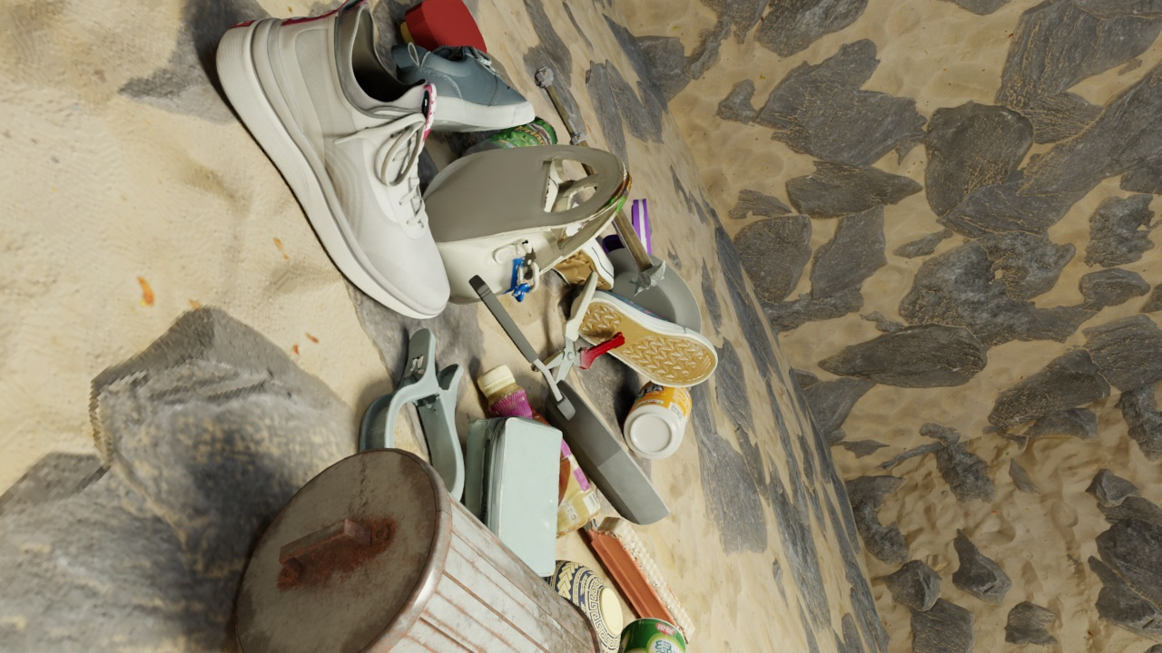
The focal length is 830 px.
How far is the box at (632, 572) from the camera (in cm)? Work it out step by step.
Endpoints: (609, 516), (687, 643)
Actual size: about 16.0 cm
Size in the image = sqrt((687 - 609)^2 + (643 - 516)^2) = 149 px
Depth = focal length * actual size / size in the image = 830 * 16.0 / 149 = 89.1 cm
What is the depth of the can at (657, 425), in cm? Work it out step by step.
Endpoints: (666, 386), (645, 458)
Actual size: about 10.4 cm
Size in the image = sqrt((666 - 645)^2 + (458 - 386)^2) = 75 px
Depth = focal length * actual size / size in the image = 830 * 10.4 / 75 = 115.1 cm
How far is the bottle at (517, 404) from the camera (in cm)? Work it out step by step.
Endpoints: (495, 366), (584, 525)
Actual size: about 17.0 cm
Size in the image = sqrt((584 - 495)^2 + (525 - 366)^2) = 182 px
Depth = focal length * actual size / size in the image = 830 * 17.0 / 182 = 77.5 cm
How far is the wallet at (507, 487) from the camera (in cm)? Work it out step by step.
Endpoints: (546, 424), (537, 575)
Actual size: about 12.6 cm
Size in the image = sqrt((546 - 537)^2 + (575 - 424)^2) = 151 px
Depth = focal length * actual size / size in the image = 830 * 12.6 / 151 = 69.3 cm
